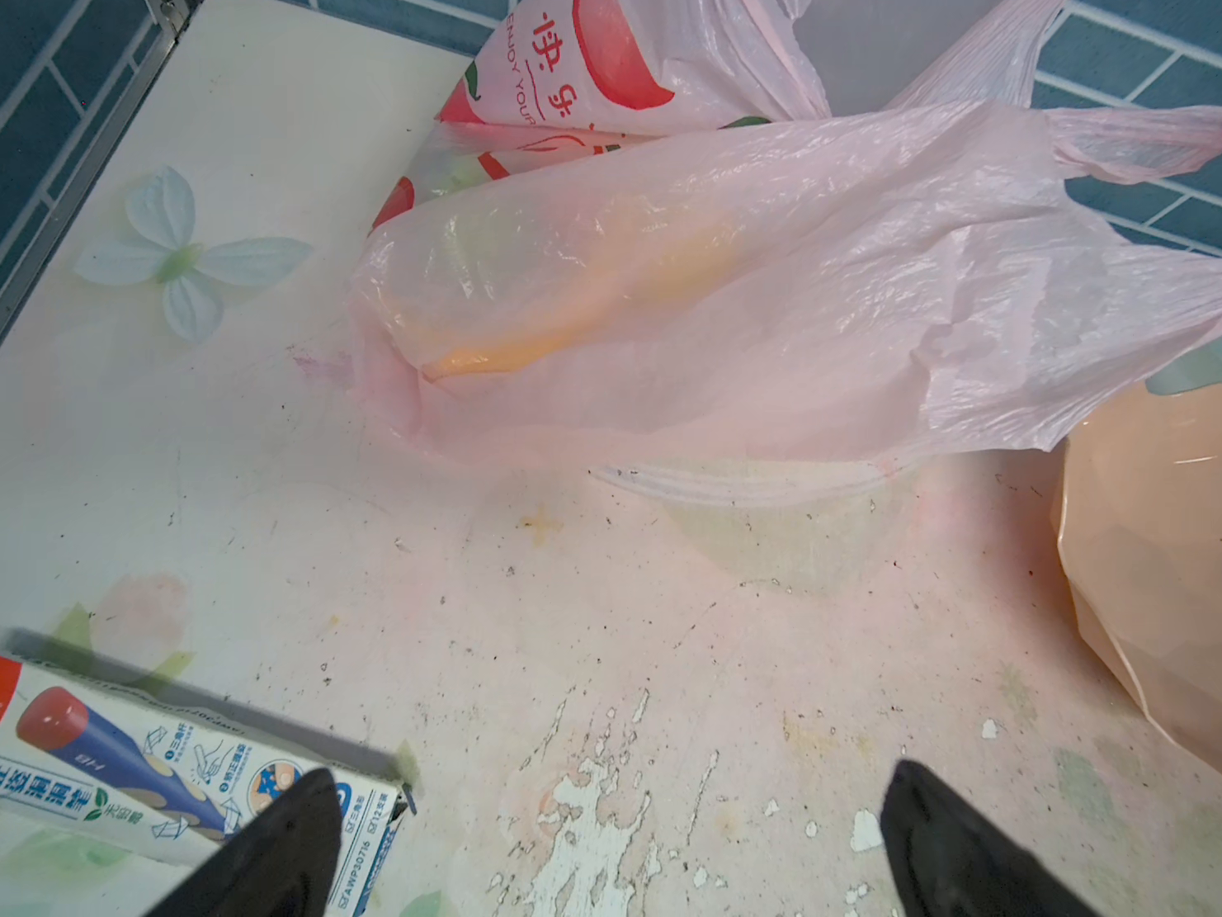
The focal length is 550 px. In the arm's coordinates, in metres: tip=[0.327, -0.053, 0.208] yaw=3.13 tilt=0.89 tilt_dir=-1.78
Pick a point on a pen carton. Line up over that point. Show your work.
Pen carton: pixel (121, 759)
Where the gripper would land: (518, 731)
Offset right in the image ≈ -0.164 m
Offset up in the image ≈ -0.008 m
Image right, in the arm's axes = (cos(yaw), sin(yaw)) = (cos(3.13), sin(3.13)) = (-1.000, 0.012)
Image up, in the arm's axes = (-sin(yaw), cos(yaw)) = (-0.012, -1.000)
Move = offset right × image right + offset up × image up = -0.164 × (-1.000, 0.012) + (-0.008) × (-0.012, -1.000) = (0.164, 0.006) m
New position = tip + move = (0.327, -0.053) + (0.164, 0.006) = (0.491, -0.047) m
Length of the move = √(0.164² + 0.006²) = 0.164 m
Lined up before the move (within 0.02 m)? 0.164 ≥ 0.02, so no
